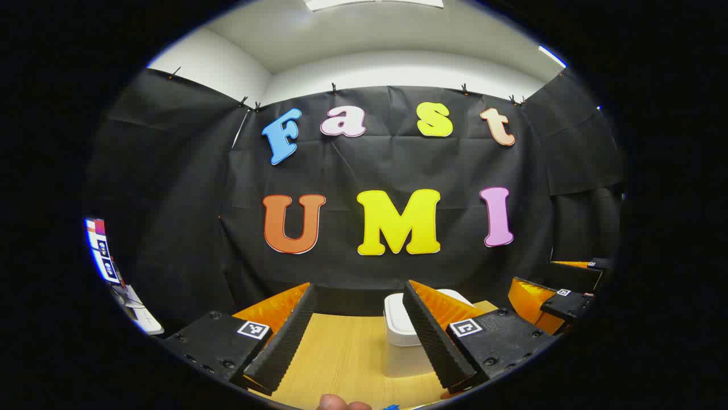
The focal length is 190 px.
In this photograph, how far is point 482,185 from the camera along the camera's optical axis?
68.7cm

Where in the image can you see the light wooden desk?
(340,359)

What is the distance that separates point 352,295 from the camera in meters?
0.651

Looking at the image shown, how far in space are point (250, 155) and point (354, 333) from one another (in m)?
1.009

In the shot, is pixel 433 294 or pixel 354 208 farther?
pixel 354 208

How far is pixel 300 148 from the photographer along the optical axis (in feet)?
2.562

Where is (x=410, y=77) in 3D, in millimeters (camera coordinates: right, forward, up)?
(308, 849, 955)

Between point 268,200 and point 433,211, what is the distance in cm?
70.2

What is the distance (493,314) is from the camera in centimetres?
6.3

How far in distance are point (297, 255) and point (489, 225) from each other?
0.824 metres

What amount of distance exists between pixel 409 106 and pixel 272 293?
1216mm

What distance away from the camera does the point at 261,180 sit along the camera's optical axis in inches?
29.89

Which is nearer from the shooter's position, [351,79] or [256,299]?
[256,299]

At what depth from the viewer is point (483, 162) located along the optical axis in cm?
70.0

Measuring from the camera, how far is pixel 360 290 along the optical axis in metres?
0.655

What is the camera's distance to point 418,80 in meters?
0.840

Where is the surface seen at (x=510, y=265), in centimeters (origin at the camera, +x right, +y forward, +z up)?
(64.9, 56.3, -28.5)

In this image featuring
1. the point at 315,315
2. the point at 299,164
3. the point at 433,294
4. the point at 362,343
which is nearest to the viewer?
the point at 433,294
